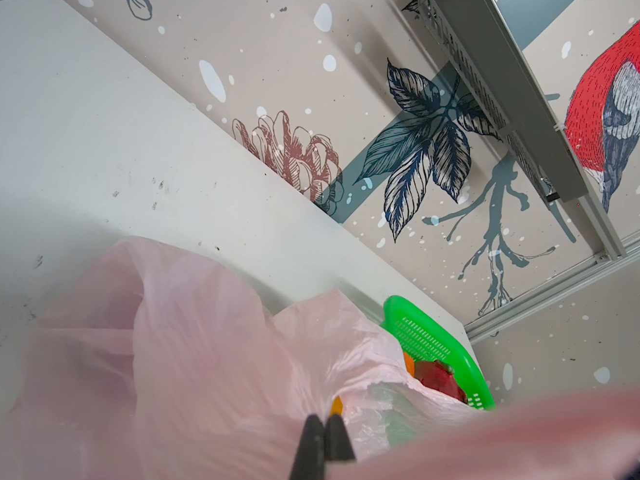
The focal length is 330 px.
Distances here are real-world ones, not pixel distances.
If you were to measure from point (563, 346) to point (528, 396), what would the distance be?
14.6 centimetres

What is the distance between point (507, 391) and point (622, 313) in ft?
1.037

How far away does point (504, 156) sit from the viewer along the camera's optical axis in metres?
0.675

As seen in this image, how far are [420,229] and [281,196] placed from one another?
357mm

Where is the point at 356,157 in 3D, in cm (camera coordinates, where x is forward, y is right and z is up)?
(66.0, 7.4, 15.5)

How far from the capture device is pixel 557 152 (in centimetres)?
48.2

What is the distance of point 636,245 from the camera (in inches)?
30.70

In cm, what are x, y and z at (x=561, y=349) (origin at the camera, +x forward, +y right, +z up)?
(81.4, 60.5, -25.7)

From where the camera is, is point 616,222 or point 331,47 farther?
point 616,222

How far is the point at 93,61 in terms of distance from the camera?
0.440 meters

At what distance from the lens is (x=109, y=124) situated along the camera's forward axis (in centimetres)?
39.9

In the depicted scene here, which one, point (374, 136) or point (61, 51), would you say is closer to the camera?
point (61, 51)

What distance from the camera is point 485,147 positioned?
0.662 metres

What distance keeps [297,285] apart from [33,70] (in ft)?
1.279

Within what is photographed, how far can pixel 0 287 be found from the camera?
235 mm

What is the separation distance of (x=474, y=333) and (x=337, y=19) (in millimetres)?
877

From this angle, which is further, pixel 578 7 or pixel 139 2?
pixel 578 7

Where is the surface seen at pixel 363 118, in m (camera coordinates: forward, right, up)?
(0.615, 0.081, 0.214)

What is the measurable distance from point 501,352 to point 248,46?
0.949m

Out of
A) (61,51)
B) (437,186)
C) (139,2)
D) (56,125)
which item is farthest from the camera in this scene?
(437,186)

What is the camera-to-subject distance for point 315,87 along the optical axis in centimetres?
57.6

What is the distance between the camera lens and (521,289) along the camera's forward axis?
921mm

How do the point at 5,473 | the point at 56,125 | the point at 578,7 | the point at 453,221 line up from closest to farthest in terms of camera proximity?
the point at 5,473
the point at 56,125
the point at 578,7
the point at 453,221
